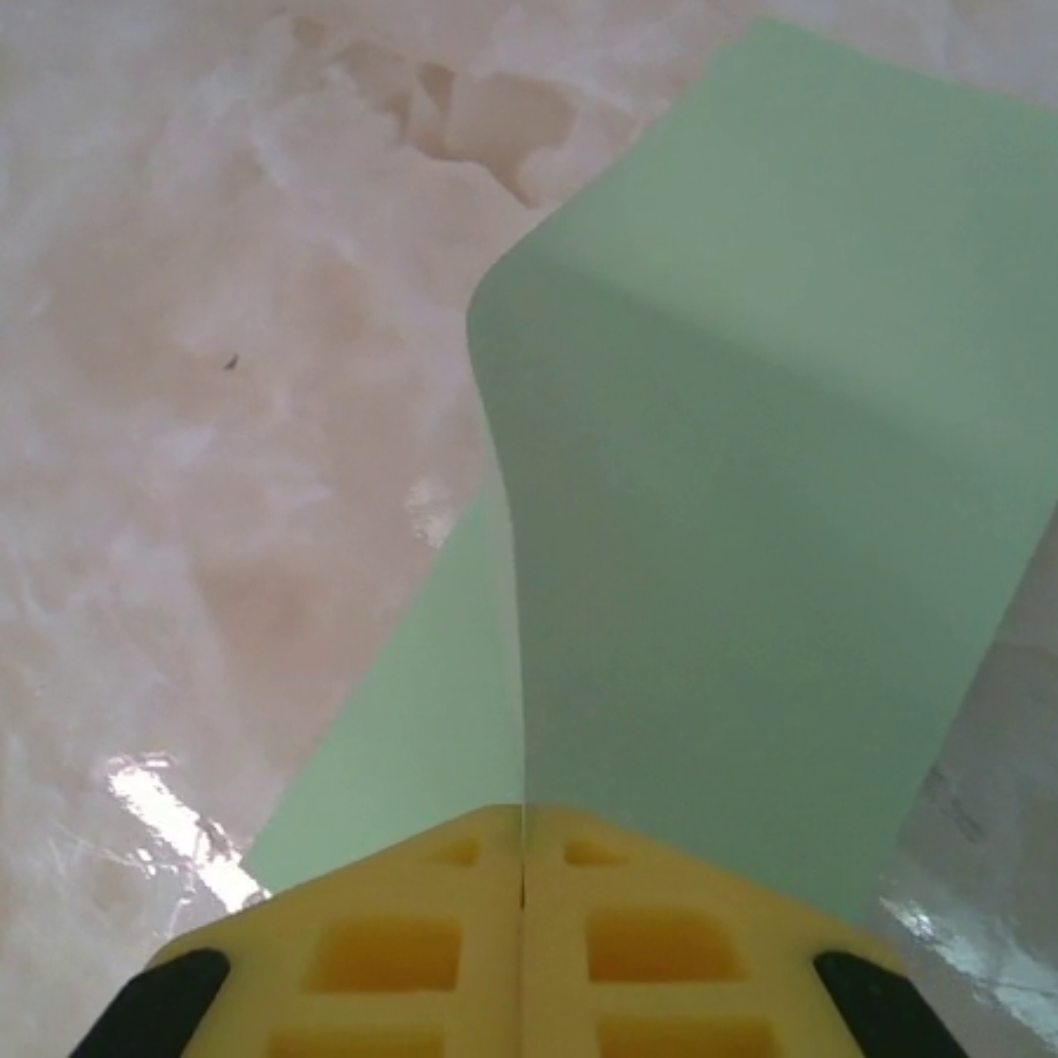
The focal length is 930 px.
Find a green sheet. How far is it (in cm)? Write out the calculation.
Location: (795, 370)
Edge pixels: (486, 416), (983, 648)
Size in pixels = sqrt((983 - 486)^2 + (648 - 416)^2) = 548 px
True size ≈ 10.0 cm
Distance from the camera = focal length * true size / size in pixels = 930 * 10.0 / 548 = 17.0 cm
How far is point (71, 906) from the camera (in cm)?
18.0
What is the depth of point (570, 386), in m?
0.181
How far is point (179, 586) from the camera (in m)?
0.191
